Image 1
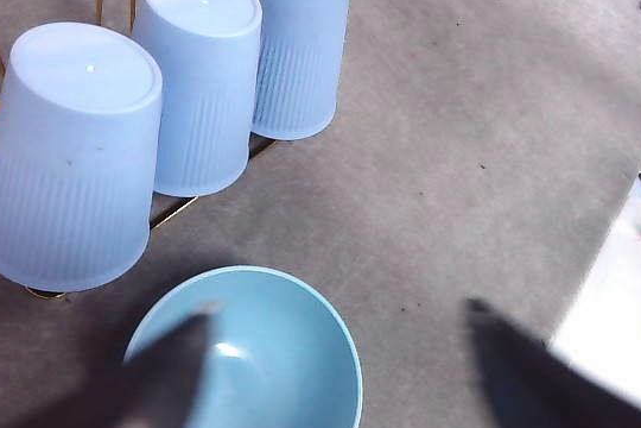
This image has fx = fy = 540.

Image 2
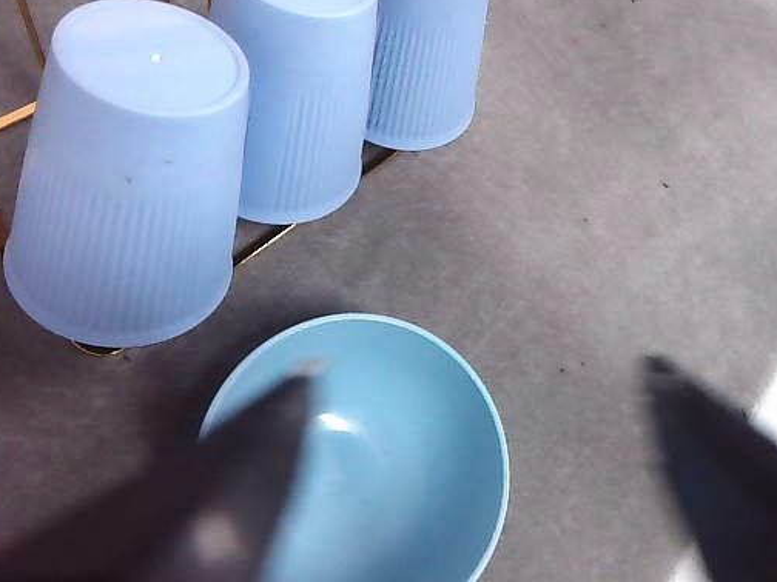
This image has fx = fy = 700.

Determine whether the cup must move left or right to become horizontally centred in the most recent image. Right.
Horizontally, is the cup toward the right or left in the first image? Left.
